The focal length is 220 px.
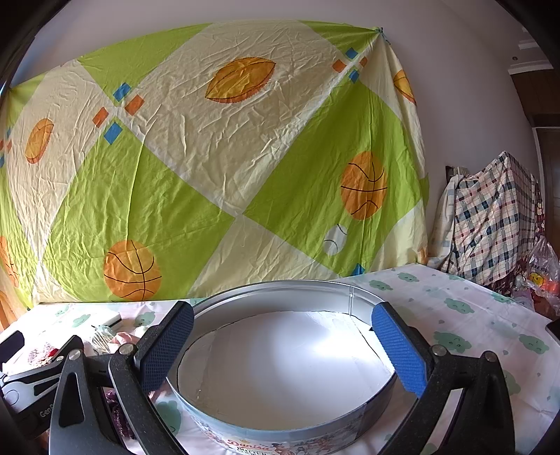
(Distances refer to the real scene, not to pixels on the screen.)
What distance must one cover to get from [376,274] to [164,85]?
652mm

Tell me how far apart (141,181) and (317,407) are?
0.444 m

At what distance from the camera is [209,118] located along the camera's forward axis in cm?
34.7

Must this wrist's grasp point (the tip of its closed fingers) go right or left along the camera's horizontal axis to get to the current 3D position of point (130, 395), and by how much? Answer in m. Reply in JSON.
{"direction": "left", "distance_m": 0.048}

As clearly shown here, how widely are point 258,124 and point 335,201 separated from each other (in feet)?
0.766

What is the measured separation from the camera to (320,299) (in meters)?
0.343

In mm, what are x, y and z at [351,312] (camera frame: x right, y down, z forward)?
(106, 111, 309)

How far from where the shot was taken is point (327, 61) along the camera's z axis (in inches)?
14.96

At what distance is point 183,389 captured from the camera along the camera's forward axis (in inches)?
6.81

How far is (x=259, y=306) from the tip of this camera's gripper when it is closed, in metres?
0.233

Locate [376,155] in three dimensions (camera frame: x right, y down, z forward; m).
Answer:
(0.228, -0.208, 0.460)

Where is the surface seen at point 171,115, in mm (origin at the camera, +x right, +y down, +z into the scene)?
(-215, -244, 324)

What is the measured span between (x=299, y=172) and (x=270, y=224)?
125 millimetres

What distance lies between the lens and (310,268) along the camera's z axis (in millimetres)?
482

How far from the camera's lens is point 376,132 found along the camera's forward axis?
44.6cm

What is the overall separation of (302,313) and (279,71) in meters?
0.493

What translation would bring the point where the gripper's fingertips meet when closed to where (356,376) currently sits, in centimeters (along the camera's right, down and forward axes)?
(8.1, 11.4, 6.6)

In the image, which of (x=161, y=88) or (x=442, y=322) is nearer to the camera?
(x=442, y=322)

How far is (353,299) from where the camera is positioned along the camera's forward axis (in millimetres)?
304

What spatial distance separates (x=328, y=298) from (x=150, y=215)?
35.6 centimetres

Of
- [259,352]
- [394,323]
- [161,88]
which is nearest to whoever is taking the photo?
[394,323]

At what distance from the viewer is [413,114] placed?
441mm

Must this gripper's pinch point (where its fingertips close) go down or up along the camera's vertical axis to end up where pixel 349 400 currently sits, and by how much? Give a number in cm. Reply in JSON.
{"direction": "down", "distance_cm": 12.0}

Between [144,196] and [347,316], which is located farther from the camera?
[144,196]

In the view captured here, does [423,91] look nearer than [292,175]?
No

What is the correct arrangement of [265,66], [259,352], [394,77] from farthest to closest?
1. [394,77]
2. [265,66]
3. [259,352]

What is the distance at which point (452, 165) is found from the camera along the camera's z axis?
22.04 inches
